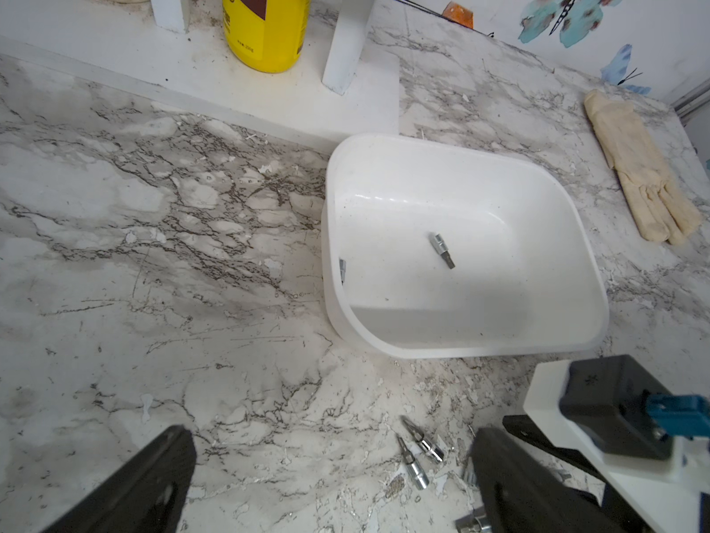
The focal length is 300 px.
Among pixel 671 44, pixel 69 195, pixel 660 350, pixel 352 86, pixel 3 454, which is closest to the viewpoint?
pixel 3 454

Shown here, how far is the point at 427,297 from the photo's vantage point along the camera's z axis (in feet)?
0.92

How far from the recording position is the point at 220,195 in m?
0.24

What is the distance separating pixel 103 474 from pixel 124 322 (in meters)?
0.08

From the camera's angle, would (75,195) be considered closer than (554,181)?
Yes

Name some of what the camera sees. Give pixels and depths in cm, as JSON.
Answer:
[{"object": "marbled desktop", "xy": [85, 239], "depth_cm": 19.6}]

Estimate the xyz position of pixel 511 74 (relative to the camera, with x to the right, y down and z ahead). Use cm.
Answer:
(23.2, -26.8, 47.1)

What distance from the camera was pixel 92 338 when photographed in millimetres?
179

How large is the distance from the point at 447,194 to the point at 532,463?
0.867ft

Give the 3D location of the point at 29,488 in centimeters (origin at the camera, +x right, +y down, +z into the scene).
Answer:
(-18.0, 11.4, 14.8)

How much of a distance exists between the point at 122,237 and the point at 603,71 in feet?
2.52

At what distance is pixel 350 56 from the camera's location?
0.911ft

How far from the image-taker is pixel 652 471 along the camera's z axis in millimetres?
131

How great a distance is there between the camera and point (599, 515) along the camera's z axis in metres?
0.07

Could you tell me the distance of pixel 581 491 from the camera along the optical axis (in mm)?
202

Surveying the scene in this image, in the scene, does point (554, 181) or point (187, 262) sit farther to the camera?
point (554, 181)

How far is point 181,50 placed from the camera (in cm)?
25.7

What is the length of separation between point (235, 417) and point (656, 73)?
0.84m
